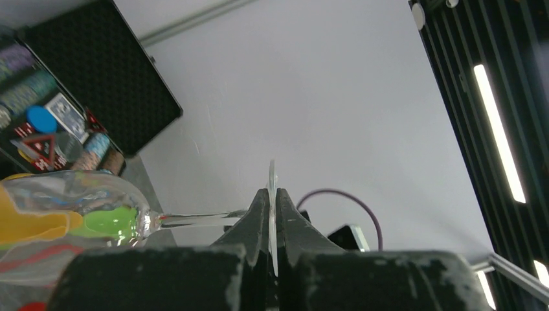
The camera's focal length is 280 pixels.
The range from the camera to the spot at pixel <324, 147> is 87 cm.
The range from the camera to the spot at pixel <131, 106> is 69 cm.
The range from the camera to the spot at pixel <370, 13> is 83 cm.
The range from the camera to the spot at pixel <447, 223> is 87 cm.
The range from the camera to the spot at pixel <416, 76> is 84 cm.
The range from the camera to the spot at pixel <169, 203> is 91 cm.
